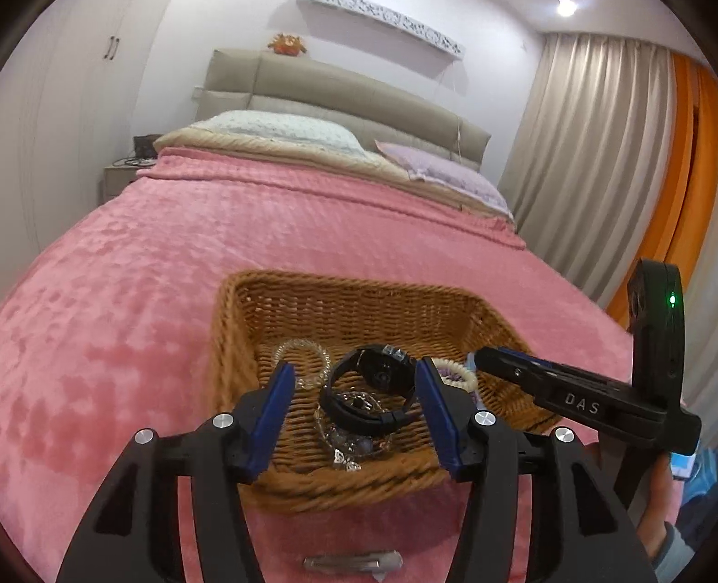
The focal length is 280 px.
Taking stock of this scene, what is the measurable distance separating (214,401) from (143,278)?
9.24 inches

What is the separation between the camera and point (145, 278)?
0.258 m

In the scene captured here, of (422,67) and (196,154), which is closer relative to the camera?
(196,154)

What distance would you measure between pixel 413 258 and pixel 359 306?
12.48 inches

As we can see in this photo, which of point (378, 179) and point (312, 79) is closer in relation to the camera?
point (378, 179)

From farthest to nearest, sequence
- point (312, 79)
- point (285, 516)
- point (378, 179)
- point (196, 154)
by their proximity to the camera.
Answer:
point (312, 79) > point (378, 179) > point (196, 154) > point (285, 516)

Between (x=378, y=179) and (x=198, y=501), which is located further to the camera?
(x=378, y=179)

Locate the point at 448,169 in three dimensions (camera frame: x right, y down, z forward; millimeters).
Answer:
(434, -592, 1223)

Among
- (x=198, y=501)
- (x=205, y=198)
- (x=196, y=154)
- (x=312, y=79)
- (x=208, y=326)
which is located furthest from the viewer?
(x=312, y=79)

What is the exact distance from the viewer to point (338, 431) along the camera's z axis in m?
0.168

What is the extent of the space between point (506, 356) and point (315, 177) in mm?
888

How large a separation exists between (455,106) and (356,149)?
1.238 meters

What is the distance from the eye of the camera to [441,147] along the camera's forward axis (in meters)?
1.639

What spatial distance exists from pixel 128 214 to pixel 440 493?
59.8 centimetres

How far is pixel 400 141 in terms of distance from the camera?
1.520 metres

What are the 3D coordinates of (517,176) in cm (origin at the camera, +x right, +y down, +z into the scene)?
(132.3, -96.8, 195.0)

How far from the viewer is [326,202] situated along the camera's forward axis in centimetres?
73.5

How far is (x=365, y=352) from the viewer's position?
19.8 centimetres

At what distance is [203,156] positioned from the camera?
76.0 centimetres

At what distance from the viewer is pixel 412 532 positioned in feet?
0.431

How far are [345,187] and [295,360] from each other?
2.647 feet

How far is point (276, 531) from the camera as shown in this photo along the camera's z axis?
11.4 centimetres

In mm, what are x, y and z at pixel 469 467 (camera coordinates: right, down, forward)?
(30, 48, 61)
